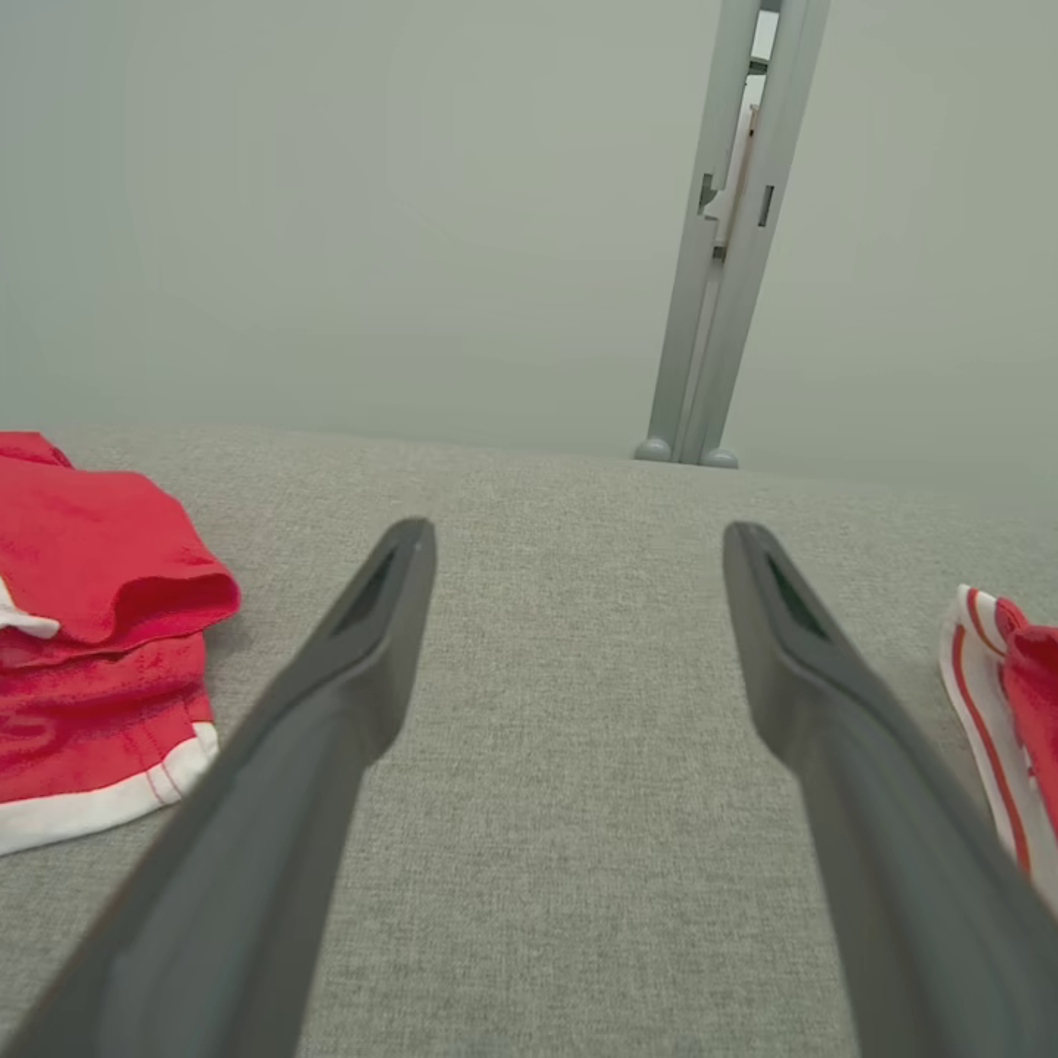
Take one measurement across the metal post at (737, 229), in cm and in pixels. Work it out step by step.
Actual size: about 8.4 cm
Edge pixels: (683, 219), (773, 237)
Apparent size = sqrt((773 - 683)^2 + (237 - 219)^2) = 92 px
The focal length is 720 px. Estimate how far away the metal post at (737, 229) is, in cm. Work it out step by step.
Distance from the camera = focal length * actual size / apparent size = 720 * 8.4 / 92 = 65.7 cm
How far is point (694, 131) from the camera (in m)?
0.628
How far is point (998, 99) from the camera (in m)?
0.607
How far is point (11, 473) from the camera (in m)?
0.293
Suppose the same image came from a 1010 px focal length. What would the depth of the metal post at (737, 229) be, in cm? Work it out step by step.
Distance from the camera = focal length * actual size / apparent size = 1010 * 8.4 / 92 = 92.2 cm
